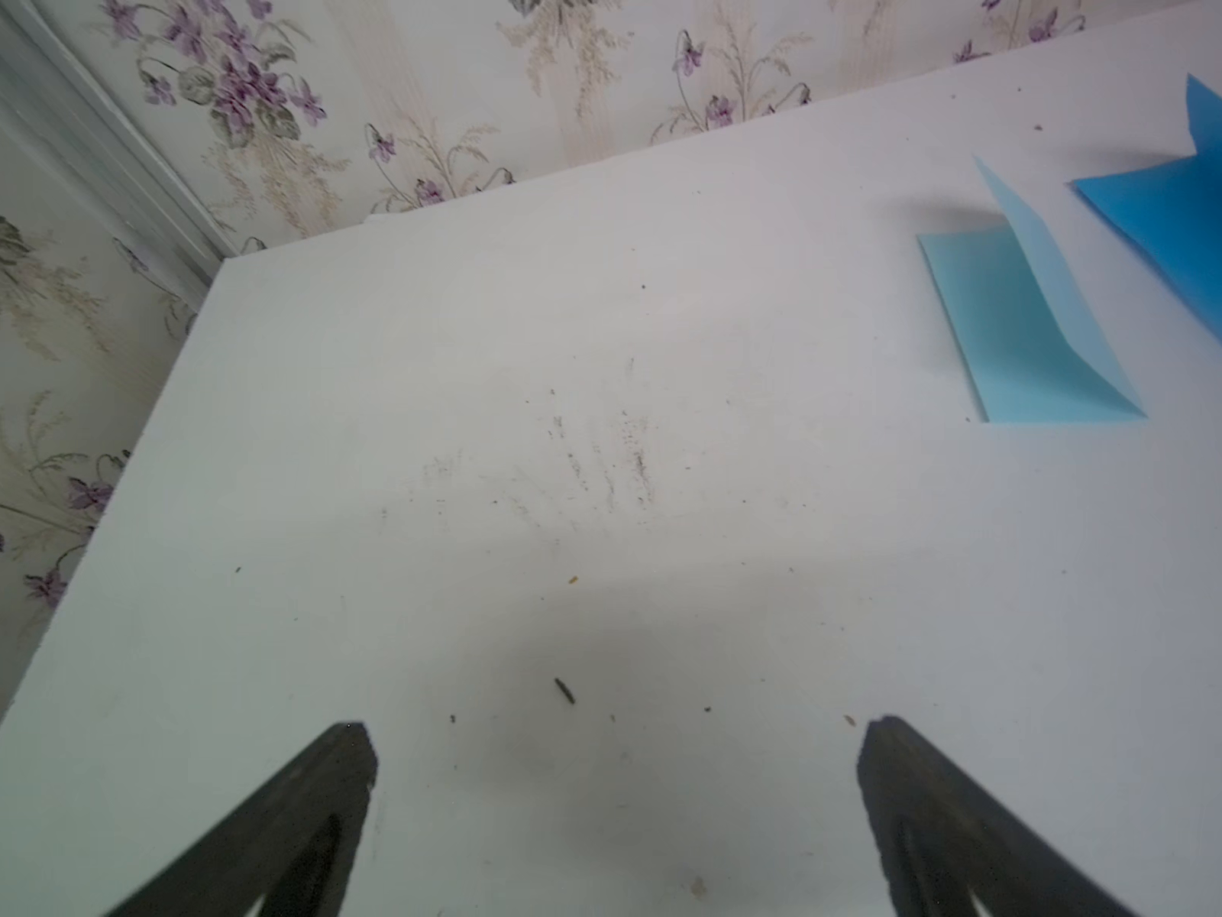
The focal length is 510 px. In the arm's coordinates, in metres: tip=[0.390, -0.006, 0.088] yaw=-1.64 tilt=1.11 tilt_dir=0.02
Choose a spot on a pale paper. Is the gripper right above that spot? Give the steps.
Pale paper: at (1022, 332)
Spot straight below the gripper: (670, 791)
Gap right in the picture ≈ 0.167 m
Gap up in the picture ≈ 0.158 m
Picture right, in the arm's axes = (cos(yaw), sin(yaw)) = (cos(-1.64), sin(-1.64)) = (-0.069, -0.998)
Picture up, in the arm's axes = (-sin(yaw), cos(yaw)) = (0.998, -0.069)
Move = gap right × picture right + gap up × picture up = 0.167 × (-0.069, -0.998) + 0.158 × (0.998, -0.069) = (0.146, -0.178) m
New position = tip + move = (0.390, -0.006) + (0.146, -0.178) = (0.536, -0.184) m
Length of the move = √(0.146² + (-0.178)²) = 0.230 m
Lined up (within 0.02 m)? 0.230 ≥ 0.02, so no
